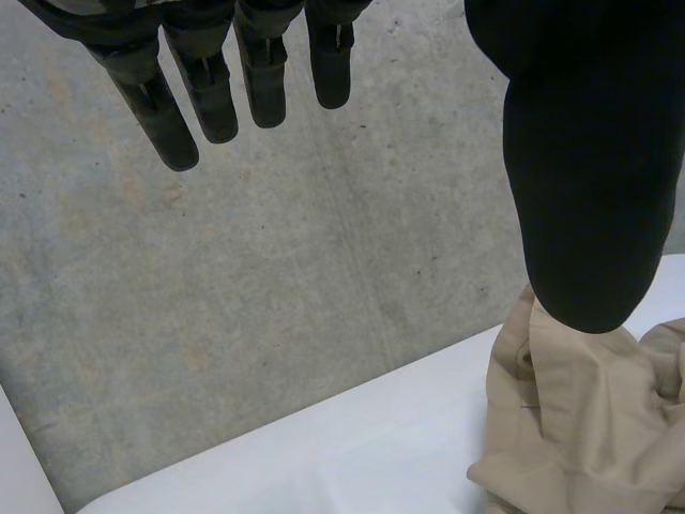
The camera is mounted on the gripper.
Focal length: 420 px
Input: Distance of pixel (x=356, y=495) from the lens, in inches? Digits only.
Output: 20.3
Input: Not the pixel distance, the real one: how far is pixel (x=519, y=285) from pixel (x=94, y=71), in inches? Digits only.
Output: 31.5
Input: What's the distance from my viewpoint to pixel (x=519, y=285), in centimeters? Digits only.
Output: 81.6
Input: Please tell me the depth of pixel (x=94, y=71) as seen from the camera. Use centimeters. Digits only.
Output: 59.8
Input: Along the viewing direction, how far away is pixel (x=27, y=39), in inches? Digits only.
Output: 22.6
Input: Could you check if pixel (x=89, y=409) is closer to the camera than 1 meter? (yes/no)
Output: Yes.
